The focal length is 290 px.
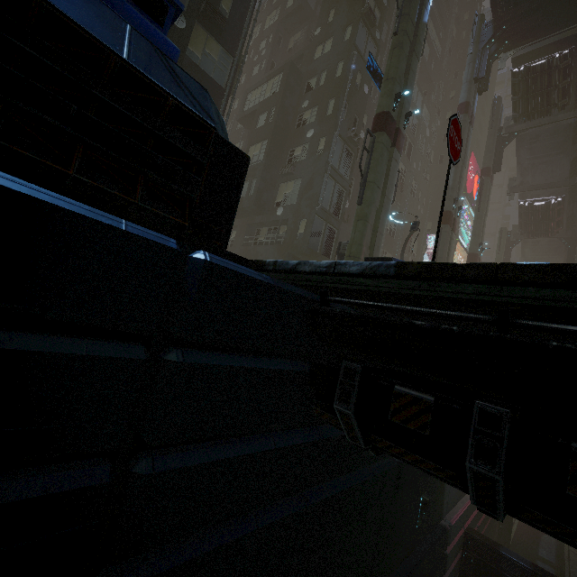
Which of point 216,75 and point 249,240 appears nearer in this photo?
point 216,75

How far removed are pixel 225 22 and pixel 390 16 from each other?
20.5m

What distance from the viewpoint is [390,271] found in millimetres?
2320

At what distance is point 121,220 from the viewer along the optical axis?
2.22m

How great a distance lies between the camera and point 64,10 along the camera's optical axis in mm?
2250

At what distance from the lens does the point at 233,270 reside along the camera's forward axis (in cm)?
290

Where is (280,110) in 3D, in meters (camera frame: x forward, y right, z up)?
(21.73, -0.58, 13.41)

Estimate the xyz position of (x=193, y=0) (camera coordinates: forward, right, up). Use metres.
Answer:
(12.17, -4.01, 12.15)

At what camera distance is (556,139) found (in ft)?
91.7

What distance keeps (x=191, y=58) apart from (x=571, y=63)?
29782mm

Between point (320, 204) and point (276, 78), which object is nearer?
point (320, 204)

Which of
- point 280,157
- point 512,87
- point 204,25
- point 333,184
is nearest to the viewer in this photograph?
point 204,25

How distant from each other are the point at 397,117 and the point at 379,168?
358cm

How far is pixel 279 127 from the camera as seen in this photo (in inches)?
856

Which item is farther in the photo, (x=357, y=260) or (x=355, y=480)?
(x=357, y=260)

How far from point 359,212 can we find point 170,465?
1247 centimetres

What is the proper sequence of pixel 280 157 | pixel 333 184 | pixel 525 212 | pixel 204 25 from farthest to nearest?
pixel 525 212 > pixel 280 157 > pixel 333 184 > pixel 204 25

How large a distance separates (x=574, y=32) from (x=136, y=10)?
35.2 metres

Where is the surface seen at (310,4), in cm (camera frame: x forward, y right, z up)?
(2745, 210, 2707)

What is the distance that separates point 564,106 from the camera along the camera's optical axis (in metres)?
24.6

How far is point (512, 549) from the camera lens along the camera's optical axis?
20000 millimetres

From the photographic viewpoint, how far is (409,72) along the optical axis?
14.9 m

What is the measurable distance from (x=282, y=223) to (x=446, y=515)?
59.1 feet
